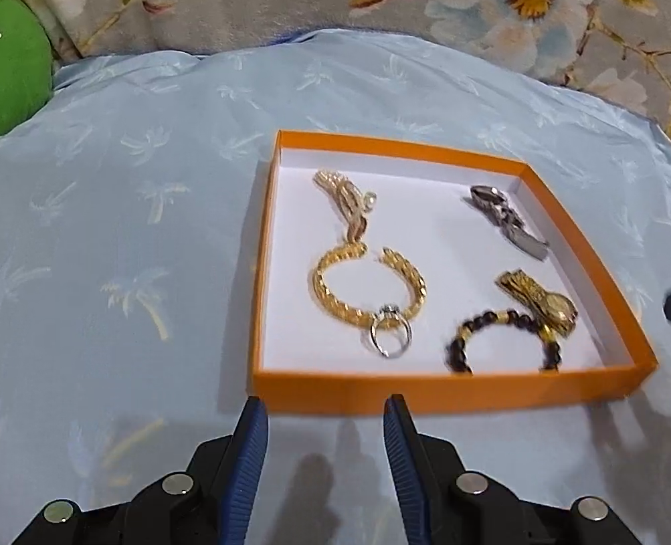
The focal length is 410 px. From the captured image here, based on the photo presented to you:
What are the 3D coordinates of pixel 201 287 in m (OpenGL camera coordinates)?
(-0.070, -0.007, -0.209)

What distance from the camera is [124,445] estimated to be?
0.457 ft

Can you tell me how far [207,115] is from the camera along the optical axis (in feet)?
1.116

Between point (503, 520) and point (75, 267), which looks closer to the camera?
point (503, 520)

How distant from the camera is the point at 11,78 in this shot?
0.324m

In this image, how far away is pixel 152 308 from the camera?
19.3 centimetres

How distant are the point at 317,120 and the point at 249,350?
25.9 centimetres

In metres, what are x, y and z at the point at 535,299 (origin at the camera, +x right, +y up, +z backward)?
(0.118, -0.014, -0.223)

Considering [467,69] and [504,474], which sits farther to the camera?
[467,69]

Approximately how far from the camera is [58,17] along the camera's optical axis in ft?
1.190

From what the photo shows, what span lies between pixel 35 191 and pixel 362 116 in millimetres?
302

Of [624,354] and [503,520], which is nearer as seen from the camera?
[503,520]

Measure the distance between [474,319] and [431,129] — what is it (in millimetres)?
244

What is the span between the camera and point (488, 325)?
214 mm

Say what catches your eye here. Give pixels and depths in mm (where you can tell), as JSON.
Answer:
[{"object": "silver ring", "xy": [391, 336]}, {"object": "blue palm-print sheet", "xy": [23, 293], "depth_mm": 186}, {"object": "dark beaded bracelet", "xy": [502, 340]}]

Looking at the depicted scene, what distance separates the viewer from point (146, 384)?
0.532 ft

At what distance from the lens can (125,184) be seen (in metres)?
0.271

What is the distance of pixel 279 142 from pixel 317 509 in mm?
240
